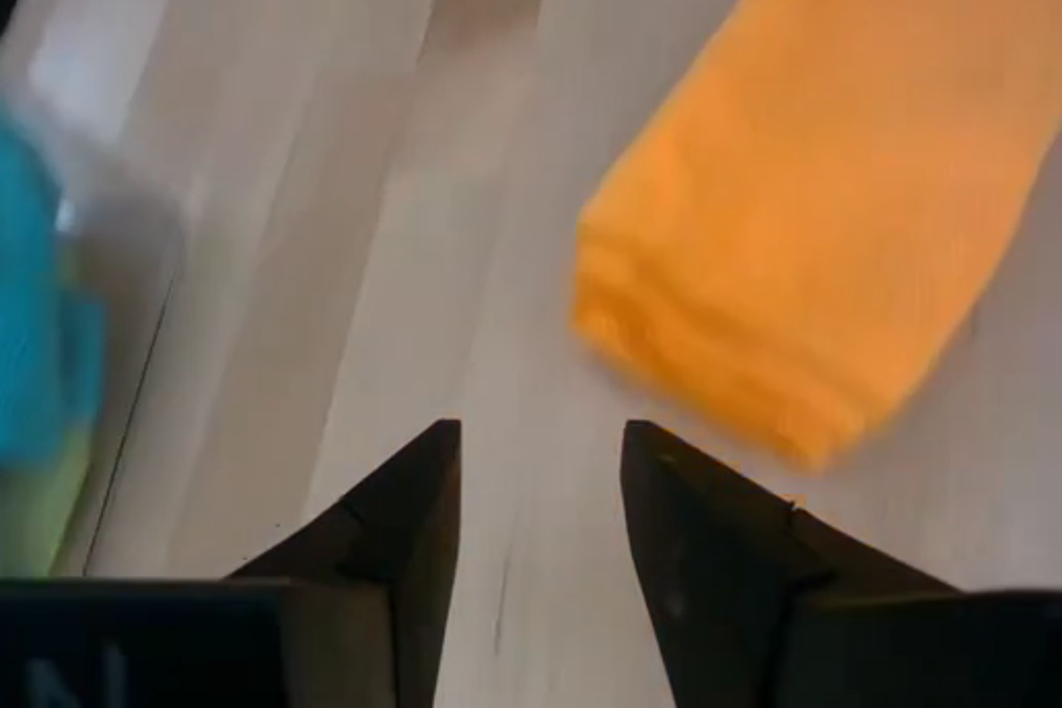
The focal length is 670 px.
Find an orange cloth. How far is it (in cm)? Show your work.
Position in the image: (803, 210)
Endpoints: (703, 54), (1001, 253)
Size in the image = sqrt((1001 - 703)^2 + (253 - 54)^2) = 358 px
True size ≈ 9.5 cm
Depth = focal length * true size / size in the image = 670 * 9.5 / 358 = 17.8 cm
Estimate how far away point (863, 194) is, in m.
0.177
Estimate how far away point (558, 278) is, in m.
0.230
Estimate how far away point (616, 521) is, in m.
0.202
